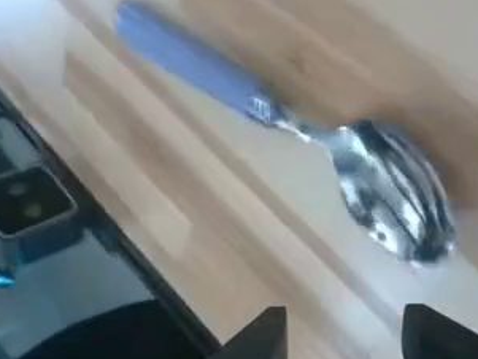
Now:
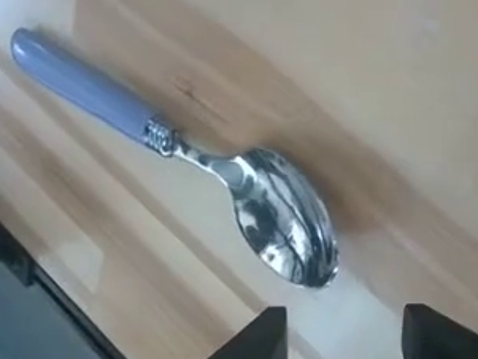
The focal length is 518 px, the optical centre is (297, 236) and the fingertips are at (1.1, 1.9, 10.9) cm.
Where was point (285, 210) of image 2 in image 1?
[397, 188]
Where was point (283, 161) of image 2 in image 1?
[395, 134]
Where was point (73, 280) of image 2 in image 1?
[157, 249]
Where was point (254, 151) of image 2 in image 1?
[366, 125]
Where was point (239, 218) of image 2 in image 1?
[345, 194]
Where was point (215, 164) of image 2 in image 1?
[320, 136]
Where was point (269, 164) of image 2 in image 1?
[380, 138]
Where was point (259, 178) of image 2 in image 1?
[369, 153]
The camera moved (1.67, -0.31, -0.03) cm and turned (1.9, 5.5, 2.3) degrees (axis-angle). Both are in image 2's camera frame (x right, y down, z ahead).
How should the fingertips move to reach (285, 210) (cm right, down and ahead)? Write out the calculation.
In image 1: (397, 188)
Lens distortion: small
With the camera's turn undone = (397, 188) rotated by (-1.9, -5.5, -2.3) degrees = (344, 203)
Shift in x = 344 - 285 = 59 px
Pixels from centre = 344 - 297 = 47 px
Depth = (focal length * move right - pixels from centre * move ahead) / shift = (518 * 1.67 - 47 * (-0.03)) / 59 = (865.06 - (-1.41)) / 59 = 866.47 / 59 = 14.7 cm
Right of the camera = (x - centre x) * depth / focal length = (285 - 297) * 14.7 / 518 = -0.3 cm
Down from the camera = (y - centre y) * depth / focal length = (210 - 236) * 14.7 / 518 = -0.7 cm
From the fingertips = (right, down, depth) - fingertips = (-0.3, -0.7, 14.7) - (1.1, 1.9, 10.9) = (-1.4, -2.6, 3.8) cm
Between the fingers? no
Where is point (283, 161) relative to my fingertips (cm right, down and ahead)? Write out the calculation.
In image 1: (395, 134)
Lens distortion: small
With the camera's turn undone = (395, 134) rotated by (-1.9, -5.5, -2.3) degrees = (340, 150)
Shift in x = 340 - 283 = 57 px
Pixels from centre = 340 - 297 = 43 px
Depth = (focal length * move right - pixels from centre * move ahead) / shift = (518 * 1.67 - 43 * (-0.03)) / 57 = (865.06 - (-1.29)) / 57 = 866.35 / 57 = 15.2 cm
Right of the camera = (x - centre x) * depth / focal length = (283 - 297) * 15.2 / 518 = -0.4 cm
Down from the camera = (y - centre y) * depth / focal length = (161 - 236) * 15.2 / 518 = -2.2 cm
From the fingertips = (right, down, depth) - fingertips = (-0.4, -2.2, 15.2) - (1.1, 1.9, 10.9) = (-1.5, -4.1, 4.3) cm
Between the fingers? no
